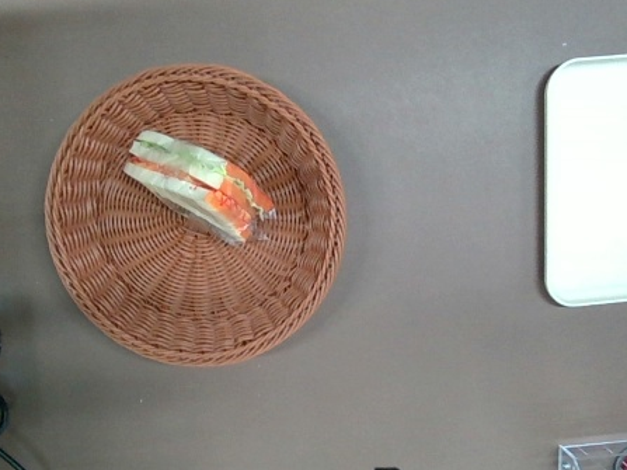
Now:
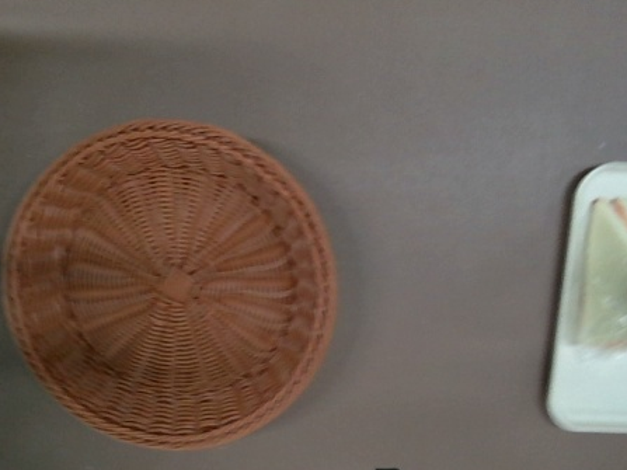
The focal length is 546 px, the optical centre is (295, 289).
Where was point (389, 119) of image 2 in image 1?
[371, 45]
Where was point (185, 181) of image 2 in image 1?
[197, 123]
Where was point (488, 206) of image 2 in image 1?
[470, 113]
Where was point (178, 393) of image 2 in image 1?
[214, 318]
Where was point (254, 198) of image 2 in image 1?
[260, 130]
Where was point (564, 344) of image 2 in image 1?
[553, 230]
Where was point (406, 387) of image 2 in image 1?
[417, 288]
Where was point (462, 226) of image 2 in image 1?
[448, 134]
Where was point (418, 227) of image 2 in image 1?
[410, 140]
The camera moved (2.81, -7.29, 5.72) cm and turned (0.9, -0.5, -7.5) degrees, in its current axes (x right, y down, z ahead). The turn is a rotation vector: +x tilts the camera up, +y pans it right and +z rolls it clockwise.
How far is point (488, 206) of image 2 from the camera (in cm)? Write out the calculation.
In image 1: (470, 113)
Lens distortion: small
With the camera's turn undone = (470, 113) rotated by (-0.9, 0.5, 7.5) degrees = (495, 146)
Disparity in y = 146 - 206 = -60 px
Pixels from centre = 146 - 289 = -143 px
Depth = (focal length * move down - pixels from centre * move ahead) / disparity = (546 * (-7.29) - (-143) * 5.72) / (-60) = (-3980.34 - (-817.96)) / (-60) = -3162.38 / (-60) = 52.7 cm
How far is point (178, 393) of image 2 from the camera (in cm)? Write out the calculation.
In image 1: (214, 318)
Lens distortion: small
With the camera's turn undone = (214, 318) rotated by (-0.9, 0.5, 7.5) degrees = (215, 316)
Disparity in y = 316 - 393 = -77 px
Pixels from centre = 316 - 289 = 27 px
Depth = (focal length * move down - pixels from centre * move ahead) / disparity = (546 * (-7.29) - 27 * 5.72) / (-77) = (-3980.34 - 154.44) / (-77) = -4134.78 / (-77) = 53.7 cm
